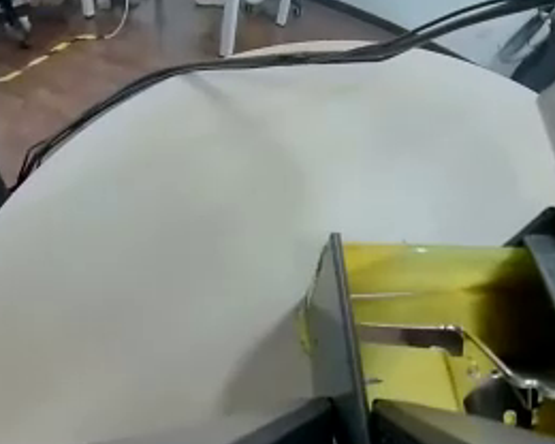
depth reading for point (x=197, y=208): 19.3 centimeters
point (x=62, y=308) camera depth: 15.4 centimeters
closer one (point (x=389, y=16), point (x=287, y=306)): point (x=287, y=306)
